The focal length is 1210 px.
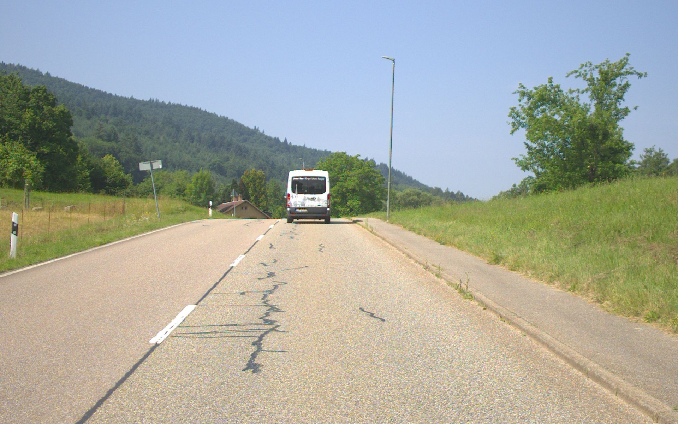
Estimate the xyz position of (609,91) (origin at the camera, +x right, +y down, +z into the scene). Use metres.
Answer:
(12.03, -5.09, 53.42)

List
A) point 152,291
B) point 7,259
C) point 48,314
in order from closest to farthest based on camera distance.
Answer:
point 48,314
point 152,291
point 7,259

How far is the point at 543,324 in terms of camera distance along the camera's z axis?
1310cm

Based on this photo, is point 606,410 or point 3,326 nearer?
point 606,410

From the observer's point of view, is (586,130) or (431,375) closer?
(431,375)

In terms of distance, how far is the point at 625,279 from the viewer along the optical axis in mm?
15934

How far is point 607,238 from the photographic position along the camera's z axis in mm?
20372

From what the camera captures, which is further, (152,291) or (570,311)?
(152,291)

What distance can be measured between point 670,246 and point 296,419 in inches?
400

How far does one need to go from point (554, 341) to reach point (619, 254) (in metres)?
6.73

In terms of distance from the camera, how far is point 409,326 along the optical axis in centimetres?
1392

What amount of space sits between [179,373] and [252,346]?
187 centimetres

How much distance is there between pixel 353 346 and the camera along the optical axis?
12.1 m

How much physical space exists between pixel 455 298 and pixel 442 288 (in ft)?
5.18

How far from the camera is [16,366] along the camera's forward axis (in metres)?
10.7

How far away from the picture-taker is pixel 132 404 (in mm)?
8901

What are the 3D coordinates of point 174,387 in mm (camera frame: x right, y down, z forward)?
(-1280, 1415, 9581)

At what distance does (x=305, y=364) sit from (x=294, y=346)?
1267 mm

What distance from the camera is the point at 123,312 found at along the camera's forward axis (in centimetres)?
1539

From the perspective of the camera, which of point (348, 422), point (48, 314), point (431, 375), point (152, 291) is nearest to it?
point (348, 422)

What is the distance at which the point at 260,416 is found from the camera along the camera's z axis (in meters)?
8.38

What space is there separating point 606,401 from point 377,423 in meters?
1.88

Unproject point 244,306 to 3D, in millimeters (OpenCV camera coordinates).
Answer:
(-1234, 1308, 16126)
